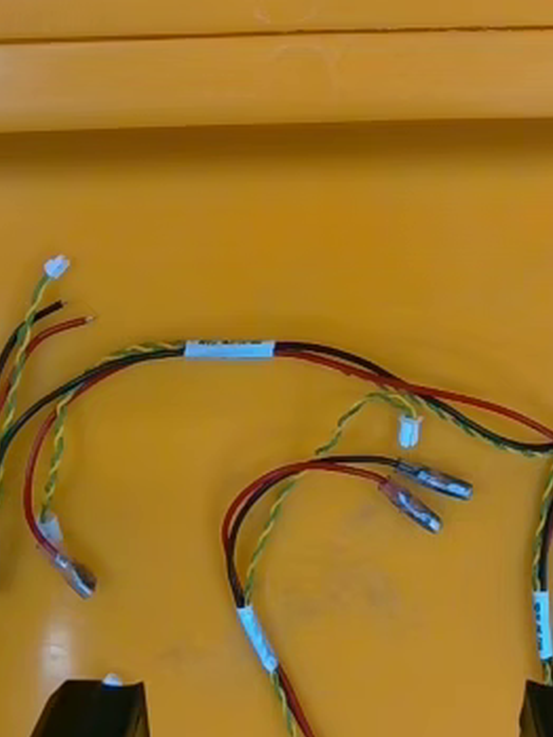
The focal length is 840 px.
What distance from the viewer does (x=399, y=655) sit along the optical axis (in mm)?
259

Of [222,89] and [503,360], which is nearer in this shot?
[222,89]

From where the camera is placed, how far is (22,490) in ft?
0.792

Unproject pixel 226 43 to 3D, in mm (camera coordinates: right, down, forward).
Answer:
(-9, -56, 141)

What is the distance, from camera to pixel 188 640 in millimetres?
259

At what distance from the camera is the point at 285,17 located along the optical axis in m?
0.139

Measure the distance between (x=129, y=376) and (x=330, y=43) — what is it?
4.65 inches

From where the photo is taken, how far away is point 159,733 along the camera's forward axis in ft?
0.893

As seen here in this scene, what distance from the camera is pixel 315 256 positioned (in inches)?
8.53

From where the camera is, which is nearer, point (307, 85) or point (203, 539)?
point (307, 85)

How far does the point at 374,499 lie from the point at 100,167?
0.387 ft

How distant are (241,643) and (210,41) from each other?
18.2 cm

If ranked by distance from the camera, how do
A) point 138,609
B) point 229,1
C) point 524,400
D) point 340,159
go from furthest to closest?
point 138,609 → point 524,400 → point 340,159 → point 229,1

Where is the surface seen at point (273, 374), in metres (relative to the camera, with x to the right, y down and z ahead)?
(-0.001, 0.001, 0.229)

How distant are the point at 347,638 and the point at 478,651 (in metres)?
0.040

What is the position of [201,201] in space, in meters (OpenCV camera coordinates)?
(-0.019, -0.043, 0.213)

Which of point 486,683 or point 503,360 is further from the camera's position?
point 486,683

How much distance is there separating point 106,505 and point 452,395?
10.3cm

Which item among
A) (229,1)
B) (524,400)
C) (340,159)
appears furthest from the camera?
(524,400)

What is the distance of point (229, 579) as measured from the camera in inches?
9.91

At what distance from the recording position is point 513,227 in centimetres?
21.2

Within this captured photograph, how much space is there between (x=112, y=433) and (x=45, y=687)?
0.089 m

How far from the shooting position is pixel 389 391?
22.8 cm
